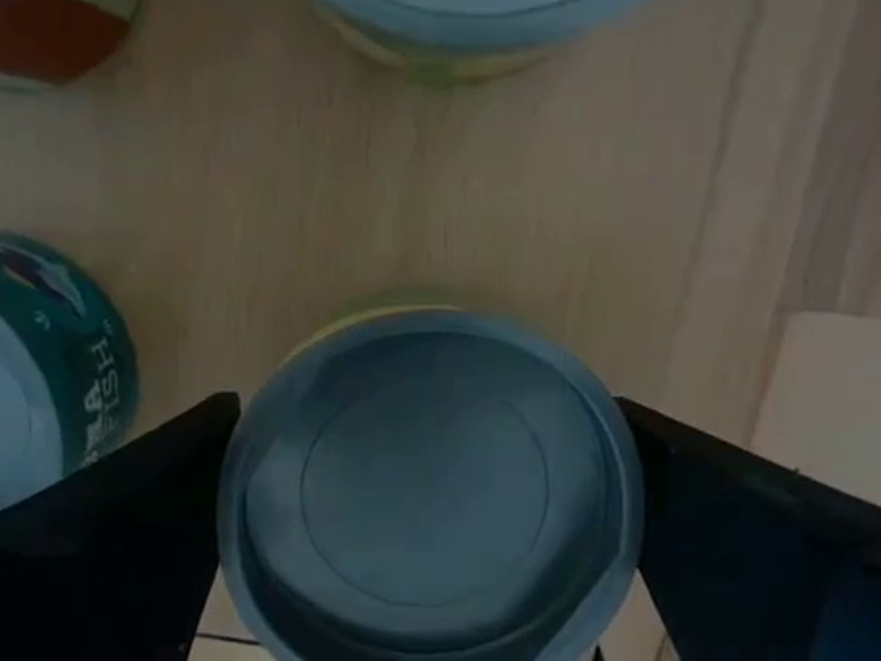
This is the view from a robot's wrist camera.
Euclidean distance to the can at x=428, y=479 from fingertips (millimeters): 13
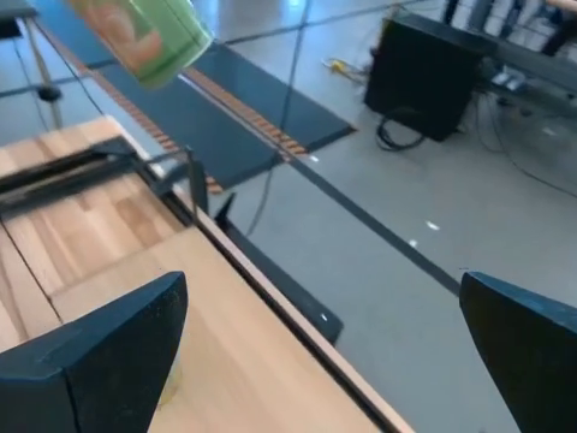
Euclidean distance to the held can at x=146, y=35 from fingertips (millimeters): 237
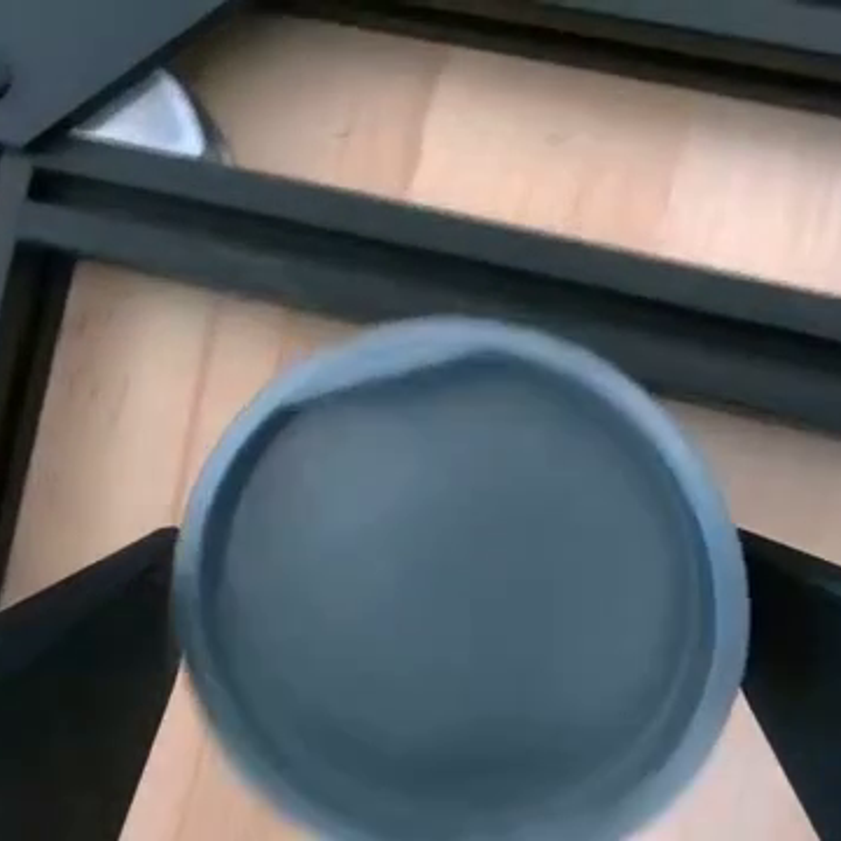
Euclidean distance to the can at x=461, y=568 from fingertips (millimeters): 9
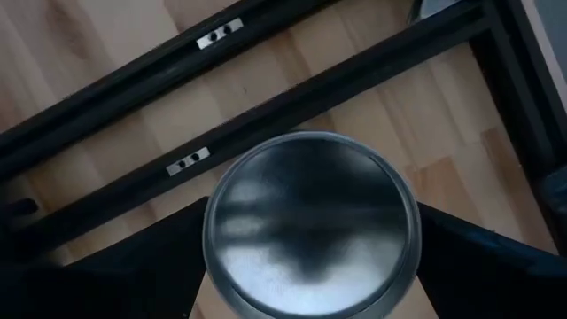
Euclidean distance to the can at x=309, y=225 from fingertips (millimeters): 22
